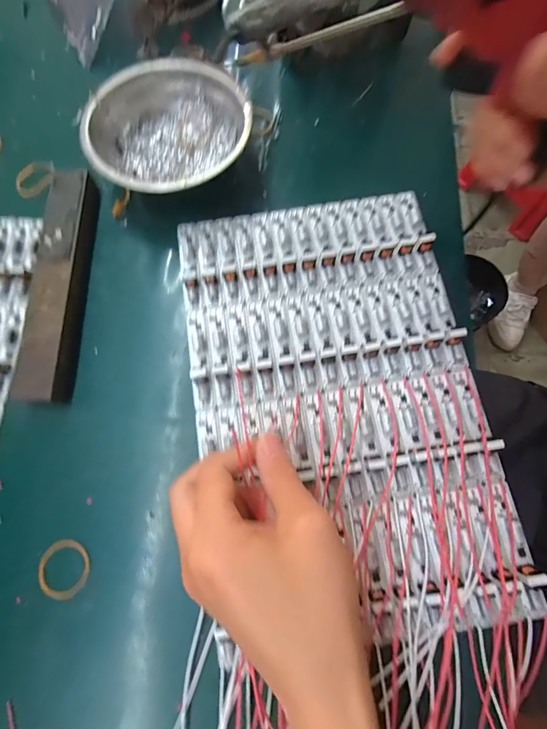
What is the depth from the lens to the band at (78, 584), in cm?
21.0
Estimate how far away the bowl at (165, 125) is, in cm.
27.2
